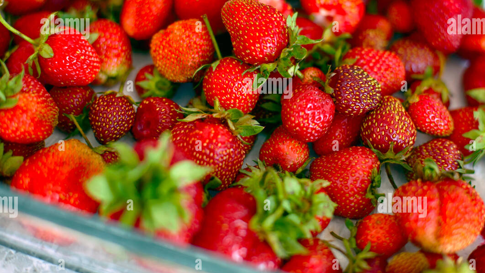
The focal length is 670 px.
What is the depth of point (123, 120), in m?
0.250
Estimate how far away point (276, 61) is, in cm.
24.3
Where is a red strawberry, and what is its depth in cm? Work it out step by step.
Location: (61, 174)
Opposite edges: (12, 178), (103, 168)
Apparent size = sqrt((103 - 12)^2 + (178 - 168)^2) = 92 px
True size: about 3.1 cm
Depth = focal length * true size / apparent size = 670 * 3.1 / 92 = 22.6 cm
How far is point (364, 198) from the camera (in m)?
0.240
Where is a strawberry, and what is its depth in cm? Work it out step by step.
Location: (152, 191)
Opposite edges: (100, 173), (202, 211)
Apparent size = sqrt((202 - 100)^2 + (211 - 173)^2) = 109 px
True size: about 3.2 cm
Depth = focal length * true size / apparent size = 670 * 3.2 / 109 = 19.7 cm
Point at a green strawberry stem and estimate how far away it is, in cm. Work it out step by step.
Location: (212, 36)
Opposite edges: (203, 14), (220, 59)
Apparent size = sqrt((220 - 203)^2 + (59 - 14)^2) = 48 px
True size: about 1.8 cm
Depth = focal length * true size / apparent size = 670 * 1.8 / 48 = 25.1 cm
